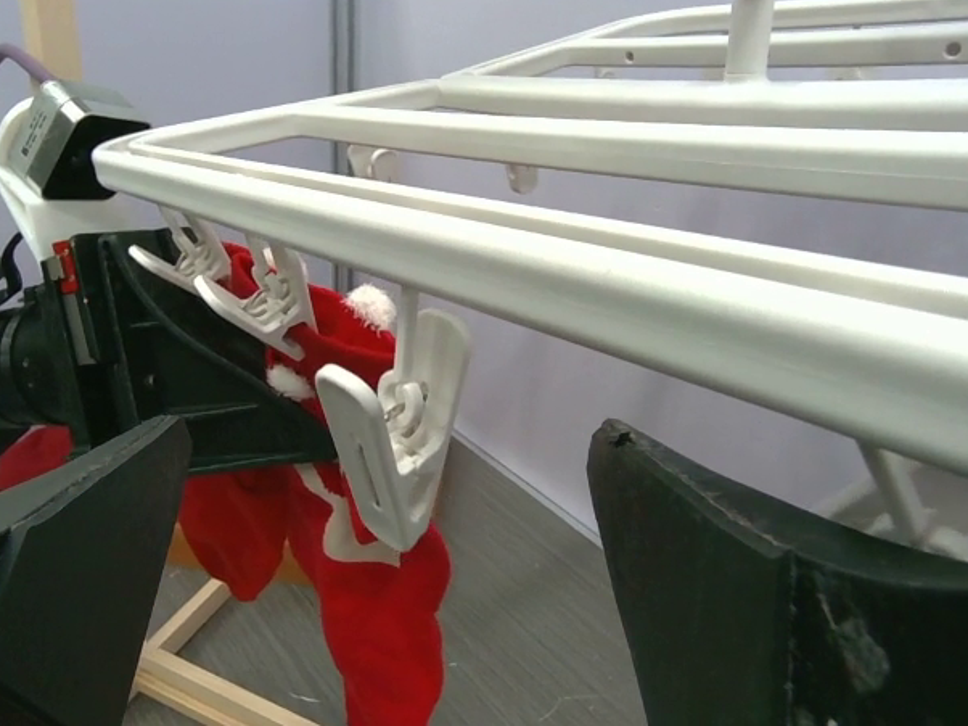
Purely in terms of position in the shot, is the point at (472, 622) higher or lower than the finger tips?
The point at (472, 622) is lower in the shot.
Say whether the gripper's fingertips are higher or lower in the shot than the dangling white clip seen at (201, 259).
The gripper's fingertips are lower in the shot.
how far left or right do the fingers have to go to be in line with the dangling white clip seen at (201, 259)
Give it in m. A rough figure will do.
0.07 m to the left, approximately.
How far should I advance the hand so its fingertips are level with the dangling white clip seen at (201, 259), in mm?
117 mm more.
